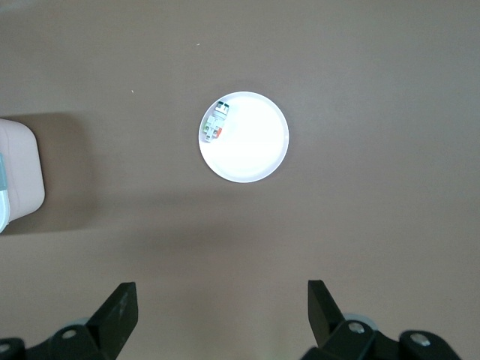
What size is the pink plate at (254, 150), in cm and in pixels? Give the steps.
Actual span ≈ 18.5 cm
Edge pixels: (243, 91), (243, 182)
Span in pixels = 182 - 91 = 91 px
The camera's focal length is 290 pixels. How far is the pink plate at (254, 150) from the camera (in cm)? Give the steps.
Distance = focal length × actual span / span in pixels = 290 × 18.5 / 91 = 59.0 cm
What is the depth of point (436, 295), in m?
0.64
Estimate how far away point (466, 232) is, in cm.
61.9
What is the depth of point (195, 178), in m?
0.62
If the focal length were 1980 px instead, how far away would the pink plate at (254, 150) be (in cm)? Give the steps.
Distance = focal length × actual span / span in pixels = 1980 × 18.5 / 91 = 402.5 cm
